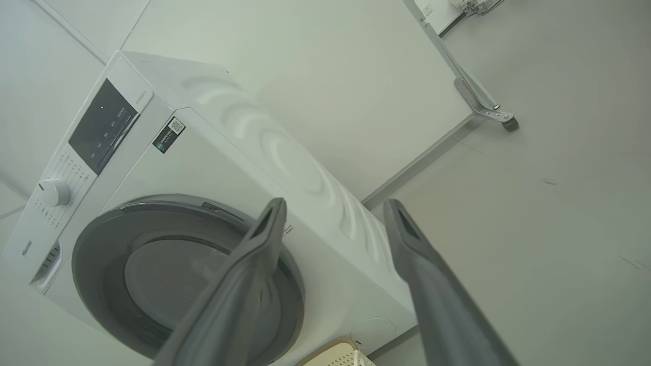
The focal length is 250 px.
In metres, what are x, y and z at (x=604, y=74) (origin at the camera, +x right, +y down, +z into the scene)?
(0.846, -0.387, 0.711)

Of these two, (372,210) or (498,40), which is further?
(498,40)

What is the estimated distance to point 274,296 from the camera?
0.501m

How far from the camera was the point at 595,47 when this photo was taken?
81.7 cm

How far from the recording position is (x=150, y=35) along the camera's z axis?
802 millimetres

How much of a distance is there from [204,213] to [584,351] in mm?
655

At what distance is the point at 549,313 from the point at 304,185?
0.549m

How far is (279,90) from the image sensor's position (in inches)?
35.76

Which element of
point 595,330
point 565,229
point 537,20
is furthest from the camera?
point 537,20

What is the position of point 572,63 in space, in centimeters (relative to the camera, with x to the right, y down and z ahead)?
(88.5, -49.8, 85.5)

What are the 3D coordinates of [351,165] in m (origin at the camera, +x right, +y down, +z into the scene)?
(0.107, -0.151, 1.043)

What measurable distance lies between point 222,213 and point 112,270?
0.308 metres

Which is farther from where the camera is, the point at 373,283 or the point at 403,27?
the point at 403,27

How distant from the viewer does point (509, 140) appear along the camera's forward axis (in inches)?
32.92

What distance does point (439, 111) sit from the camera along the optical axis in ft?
3.194

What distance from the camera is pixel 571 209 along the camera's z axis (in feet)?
1.760

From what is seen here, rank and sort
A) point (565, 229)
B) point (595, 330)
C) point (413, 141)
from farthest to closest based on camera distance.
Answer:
1. point (413, 141)
2. point (565, 229)
3. point (595, 330)

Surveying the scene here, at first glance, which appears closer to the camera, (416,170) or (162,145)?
(162,145)

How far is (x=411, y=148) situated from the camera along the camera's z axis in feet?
3.366

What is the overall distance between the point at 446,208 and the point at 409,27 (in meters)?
0.630

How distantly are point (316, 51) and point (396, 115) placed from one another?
37.2 centimetres

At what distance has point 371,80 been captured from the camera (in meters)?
0.913

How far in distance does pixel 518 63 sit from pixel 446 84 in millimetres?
532
